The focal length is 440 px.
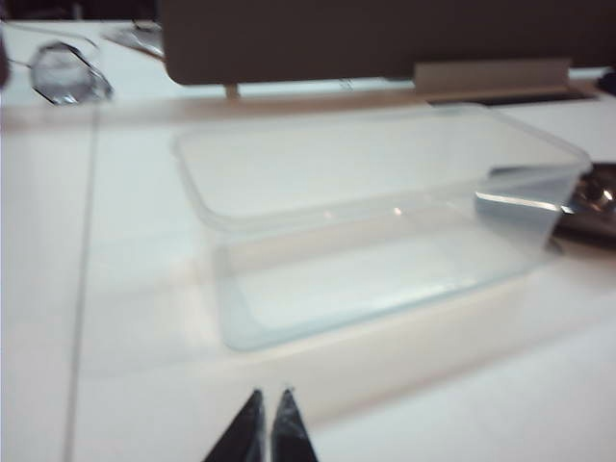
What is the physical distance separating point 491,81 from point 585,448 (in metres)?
0.75

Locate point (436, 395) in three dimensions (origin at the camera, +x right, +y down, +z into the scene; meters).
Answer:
(0.072, 0.097, 0.262)

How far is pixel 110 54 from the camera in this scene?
0.90 m

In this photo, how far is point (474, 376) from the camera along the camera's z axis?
27.5 cm

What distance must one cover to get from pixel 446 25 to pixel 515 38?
0.548ft

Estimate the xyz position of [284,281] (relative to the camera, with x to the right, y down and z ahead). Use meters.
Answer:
(-0.025, 0.039, 0.340)

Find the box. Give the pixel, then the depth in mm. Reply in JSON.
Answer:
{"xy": [337, 250], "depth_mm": 379}

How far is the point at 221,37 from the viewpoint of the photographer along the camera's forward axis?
65.2 centimetres

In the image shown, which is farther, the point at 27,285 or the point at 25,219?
the point at 25,219

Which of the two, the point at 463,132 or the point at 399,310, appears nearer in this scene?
the point at 399,310

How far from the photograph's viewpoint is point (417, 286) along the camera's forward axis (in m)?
0.34

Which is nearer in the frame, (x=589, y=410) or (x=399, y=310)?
(x=589, y=410)

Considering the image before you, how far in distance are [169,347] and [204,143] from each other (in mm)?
134

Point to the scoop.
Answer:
[589, 201]

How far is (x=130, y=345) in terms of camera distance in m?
0.28

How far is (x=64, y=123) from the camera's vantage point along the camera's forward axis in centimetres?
58.0

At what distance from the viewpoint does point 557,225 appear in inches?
16.46

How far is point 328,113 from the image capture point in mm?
684

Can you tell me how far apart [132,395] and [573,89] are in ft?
3.23
